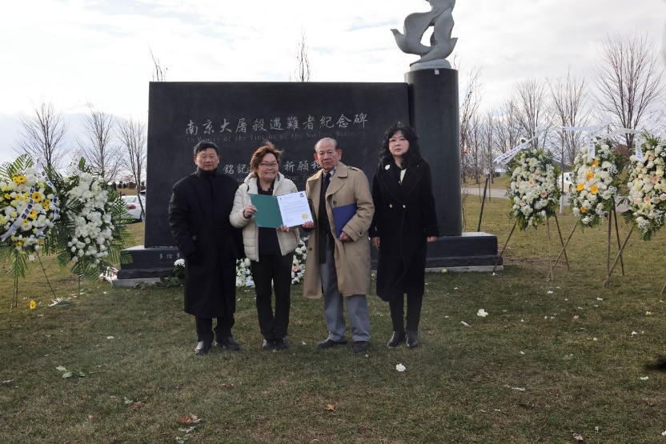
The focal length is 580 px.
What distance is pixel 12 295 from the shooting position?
7.95m

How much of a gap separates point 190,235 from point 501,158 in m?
4.96

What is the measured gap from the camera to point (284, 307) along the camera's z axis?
514cm

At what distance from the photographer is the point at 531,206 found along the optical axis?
814cm

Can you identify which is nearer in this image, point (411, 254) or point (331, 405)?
point (331, 405)

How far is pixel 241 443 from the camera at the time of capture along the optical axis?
3.35 metres

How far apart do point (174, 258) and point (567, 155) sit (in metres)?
21.0

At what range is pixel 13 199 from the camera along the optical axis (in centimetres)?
518

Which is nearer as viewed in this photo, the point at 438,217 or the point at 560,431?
the point at 560,431

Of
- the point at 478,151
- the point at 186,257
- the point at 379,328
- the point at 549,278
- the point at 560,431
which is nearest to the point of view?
the point at 560,431

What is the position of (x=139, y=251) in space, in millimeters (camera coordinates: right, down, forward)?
(-2791, 428, 8391)

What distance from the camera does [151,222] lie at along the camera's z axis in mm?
8602

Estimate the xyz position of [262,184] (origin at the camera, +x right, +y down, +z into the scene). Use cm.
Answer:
(-61, -33, 505)

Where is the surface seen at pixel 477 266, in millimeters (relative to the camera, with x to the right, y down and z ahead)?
(2206, 672, 8875)

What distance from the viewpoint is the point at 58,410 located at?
3.86 m

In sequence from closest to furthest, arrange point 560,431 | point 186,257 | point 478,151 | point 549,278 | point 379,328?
1. point 560,431
2. point 186,257
3. point 379,328
4. point 549,278
5. point 478,151

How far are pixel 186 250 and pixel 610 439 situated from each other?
10.9 ft

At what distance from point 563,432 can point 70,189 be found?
4.71m

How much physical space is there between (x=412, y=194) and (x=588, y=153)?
138 inches

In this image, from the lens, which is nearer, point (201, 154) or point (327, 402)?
point (327, 402)

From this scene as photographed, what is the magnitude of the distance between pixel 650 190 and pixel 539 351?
121 inches

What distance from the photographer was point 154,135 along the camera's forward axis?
8680mm

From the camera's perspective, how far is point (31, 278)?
9.30 metres
